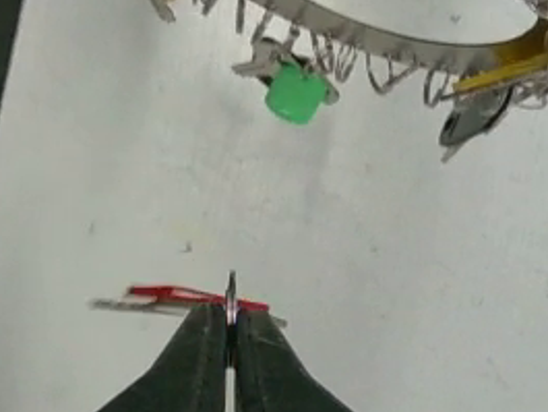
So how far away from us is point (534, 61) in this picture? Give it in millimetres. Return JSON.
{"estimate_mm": 212}
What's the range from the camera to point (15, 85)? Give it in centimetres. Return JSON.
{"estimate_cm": 40.1}
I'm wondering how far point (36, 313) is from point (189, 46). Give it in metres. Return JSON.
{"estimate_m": 0.157}
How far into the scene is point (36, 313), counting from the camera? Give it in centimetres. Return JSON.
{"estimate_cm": 41.1}
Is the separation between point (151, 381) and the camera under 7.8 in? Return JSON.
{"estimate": true}
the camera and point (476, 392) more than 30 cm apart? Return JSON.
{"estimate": true}
